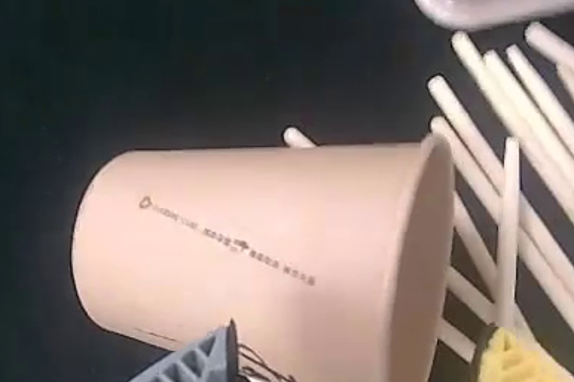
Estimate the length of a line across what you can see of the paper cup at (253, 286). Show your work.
Physical span: about 9.4 cm
Edge pixels: (75, 286), (445, 286)
Span in the image = 445 - 75 = 370 px
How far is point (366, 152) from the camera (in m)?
0.16
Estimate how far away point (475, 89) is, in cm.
21.5
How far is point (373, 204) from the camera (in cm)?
14.0
